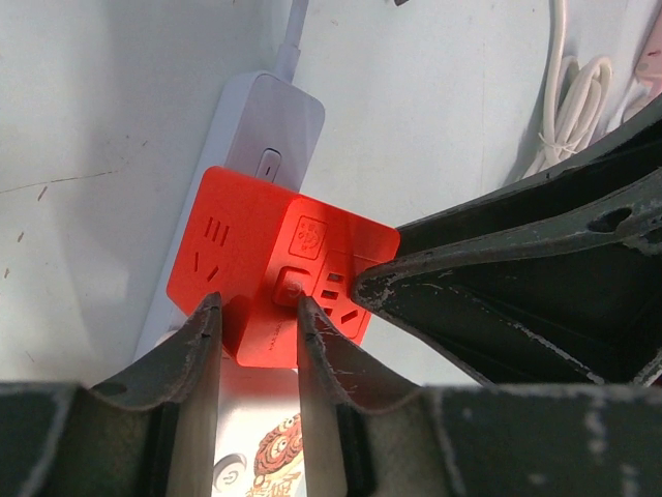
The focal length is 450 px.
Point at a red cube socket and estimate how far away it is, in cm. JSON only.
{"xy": [274, 247], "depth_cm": 13.6}
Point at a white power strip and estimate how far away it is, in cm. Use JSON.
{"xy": [268, 121], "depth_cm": 19.1}
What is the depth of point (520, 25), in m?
0.313
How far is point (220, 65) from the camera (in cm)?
20.0
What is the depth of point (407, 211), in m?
0.304
